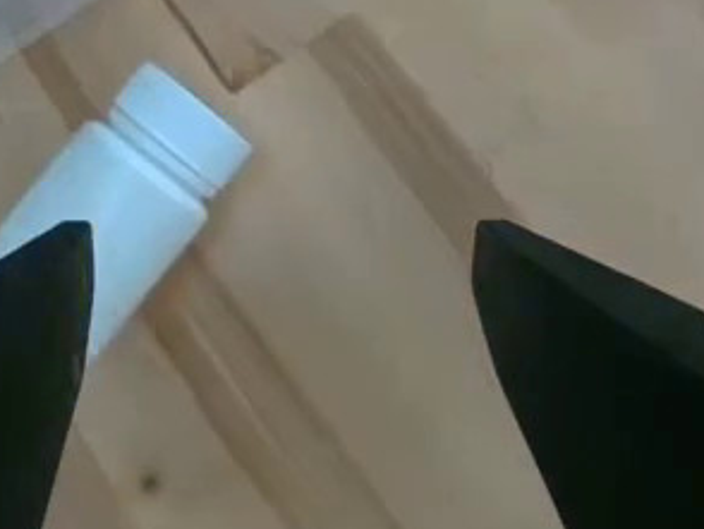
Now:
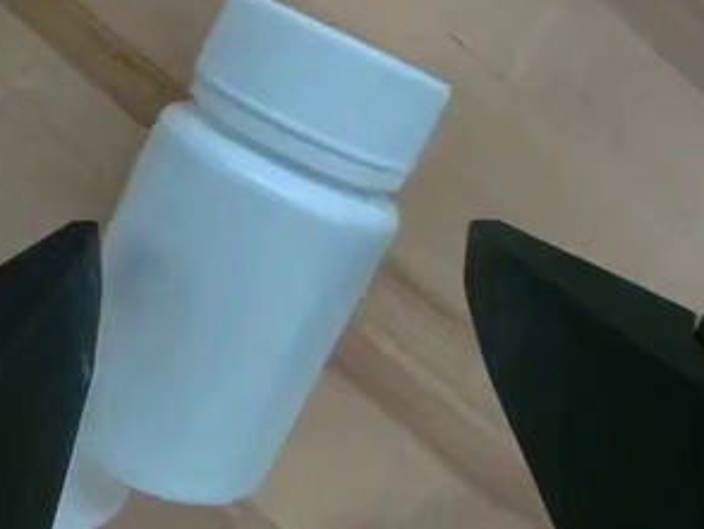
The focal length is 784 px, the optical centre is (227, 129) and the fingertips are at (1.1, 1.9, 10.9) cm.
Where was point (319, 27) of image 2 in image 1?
[186, 92]
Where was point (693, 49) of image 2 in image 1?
[419, 177]
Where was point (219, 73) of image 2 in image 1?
[126, 104]
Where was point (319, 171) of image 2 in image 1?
[163, 164]
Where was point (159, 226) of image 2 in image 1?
[64, 182]
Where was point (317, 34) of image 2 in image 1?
[183, 95]
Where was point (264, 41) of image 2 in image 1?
[155, 93]
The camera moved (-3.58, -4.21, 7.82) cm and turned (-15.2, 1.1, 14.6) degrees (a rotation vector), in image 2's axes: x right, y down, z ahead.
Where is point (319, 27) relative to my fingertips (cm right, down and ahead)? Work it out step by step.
Match in image 1: (186, 92)
Lens distortion: small
Without the rotation = (186, 92) rotated by (15.2, -1.1, -14.6) degrees = (133, -108)
Shift in x = 133 - 319 = -186 px
Pixels from centre = 133 - 227 = -94 px
Depth = (focal length · move right - pixels from centre · move ahead) / shift = (784 · (-3.58) - (-94) · 7.82) / (-186) = (-2806.72 - (-735.08)) / (-186) = -2071.64 / (-186) = 11.1 cm
Right of the camera = (x - centre x) · depth / focal length = (319 - 227) · 11.1 / 784 = 1.3 cm
Down from the camera = (y - centre y) · depth / focal length = (27 - 129) · 11.1 / 784 = -1.4 cm
Offset = (right, down, depth) - fingertips = (1.3, -1.4, 11.1) - (1.1, 1.9, 10.9) = (0.2, -3.3, 0.2) cm
Between the fingers? no
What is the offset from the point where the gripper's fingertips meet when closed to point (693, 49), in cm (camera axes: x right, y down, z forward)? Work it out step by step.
Match in image 1: (419, 177)
Lens distortion: small
Without the rotation = (419, 177) rotated by (15.2, -1.1, -14.6) degrees = (387, -81)
Shift in x = 387 - 693 = -306 px
Pixels from centre = 387 - 227 = 160 px
Depth = (focal length · move right - pixels from centre · move ahead) / shift = (784 · (-3.58) - 160 · 7.82) / (-306) = (-2806.72 - 1251.2) / (-306) = -4057.92 / (-306) = 13.3 cm
Right of the camera = (x - centre x) · depth / focal length = (693 - 227) · 13.3 / 784 = 7.9 cm
Down from the camera = (y - centre y) · depth / focal length = (49 - 129) · 13.3 / 784 = -1.4 cm
Offset = (right, down, depth) - fingertips = (7.9, -1.4, 13.3) - (1.1, 1.9, 10.9) = (6.8, -3.3, 2.4) cm
Between the fingers? no
